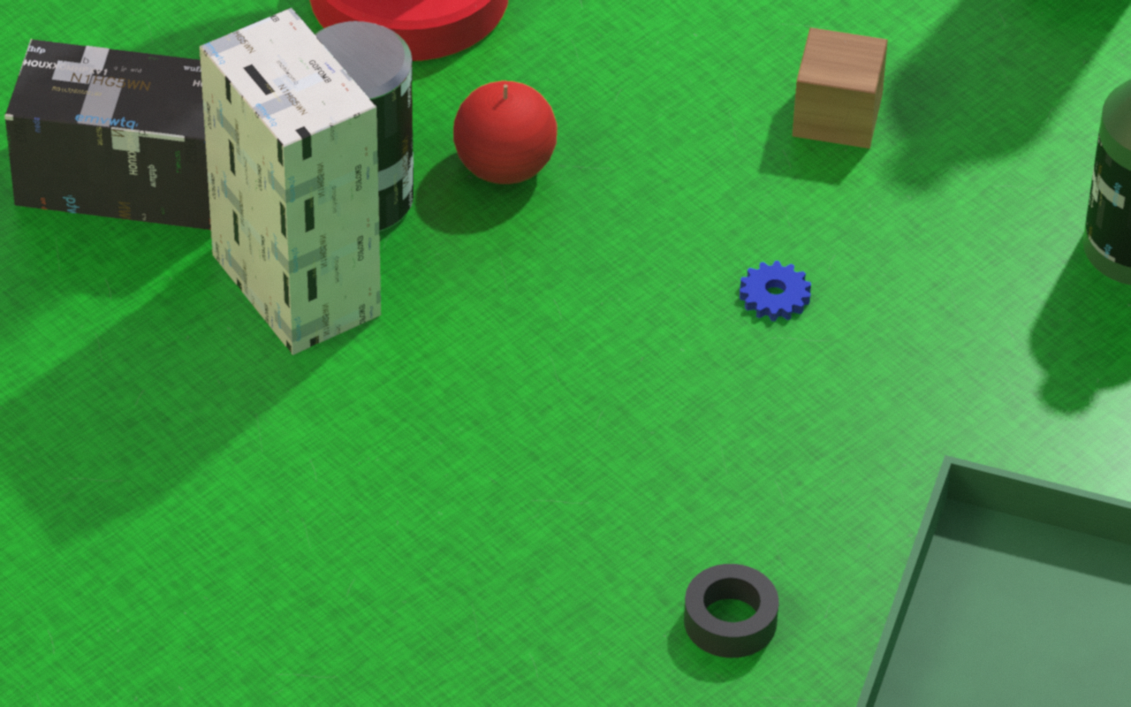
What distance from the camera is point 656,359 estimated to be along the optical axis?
8.527ft

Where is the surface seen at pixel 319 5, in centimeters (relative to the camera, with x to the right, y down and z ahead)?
(-15.4, -21.8, 276.8)

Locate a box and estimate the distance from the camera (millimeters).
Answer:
[292,179], 2490 millimeters

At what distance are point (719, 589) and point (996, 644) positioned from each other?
0.515 ft

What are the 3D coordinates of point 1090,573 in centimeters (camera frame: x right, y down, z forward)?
(29.6, 12.4, 249.1)

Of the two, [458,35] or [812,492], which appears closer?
[812,492]

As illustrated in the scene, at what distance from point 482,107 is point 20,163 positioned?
279 millimetres

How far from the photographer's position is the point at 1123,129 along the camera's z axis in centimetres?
256.9

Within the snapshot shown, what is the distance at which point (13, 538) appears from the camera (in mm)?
2500

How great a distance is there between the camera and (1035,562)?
249.6 centimetres

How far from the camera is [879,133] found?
272.8cm

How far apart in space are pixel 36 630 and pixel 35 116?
1.102ft

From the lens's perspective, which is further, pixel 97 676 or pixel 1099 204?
pixel 1099 204

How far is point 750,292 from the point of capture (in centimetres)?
262.7

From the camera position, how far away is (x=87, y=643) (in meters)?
2.450

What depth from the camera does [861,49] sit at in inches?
106.58

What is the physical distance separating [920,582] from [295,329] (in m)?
0.397
